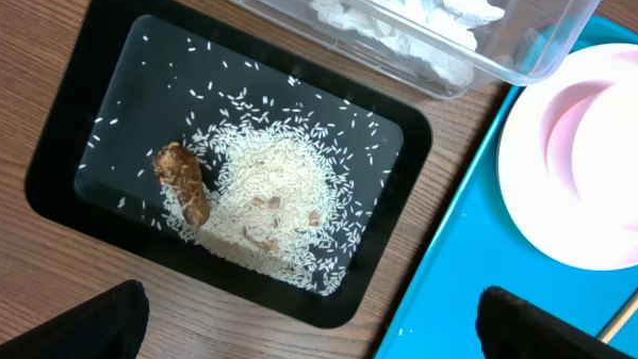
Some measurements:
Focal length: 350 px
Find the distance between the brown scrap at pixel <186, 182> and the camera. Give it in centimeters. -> 26.6
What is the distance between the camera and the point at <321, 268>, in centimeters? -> 30.5
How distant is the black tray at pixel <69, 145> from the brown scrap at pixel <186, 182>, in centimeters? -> 10.4
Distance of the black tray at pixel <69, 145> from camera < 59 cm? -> Yes.
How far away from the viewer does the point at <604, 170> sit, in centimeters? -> 30.1
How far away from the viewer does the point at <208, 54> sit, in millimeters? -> 282
